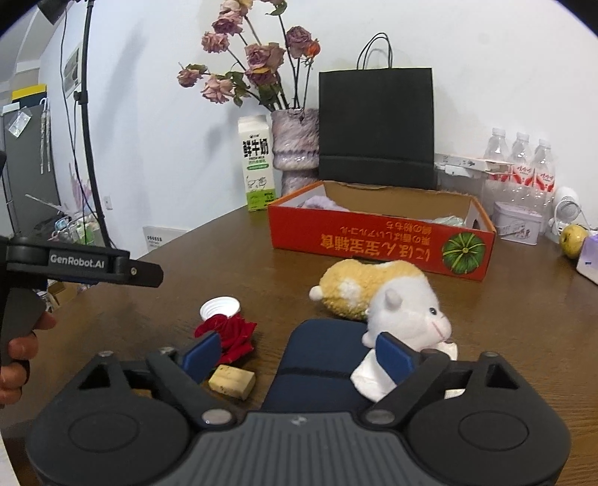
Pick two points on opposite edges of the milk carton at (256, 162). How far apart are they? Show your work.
Real size ≈ 6.8 cm
Edges: (242, 164), (272, 161)
Apparent size = √((272 − 242)² + (164 − 161)²) = 30 px
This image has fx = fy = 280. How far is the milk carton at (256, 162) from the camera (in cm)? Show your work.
Depth = focal length × real size ÷ apparent size = 280 × 6.8 ÷ 30 = 63.5 cm
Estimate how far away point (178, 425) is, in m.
0.050
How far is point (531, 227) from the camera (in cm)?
39.8
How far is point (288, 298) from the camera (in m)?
0.308
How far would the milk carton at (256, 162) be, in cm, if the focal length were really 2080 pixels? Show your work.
Depth = focal length × real size ÷ apparent size = 2080 × 6.8 ÷ 30 = 471.5 cm
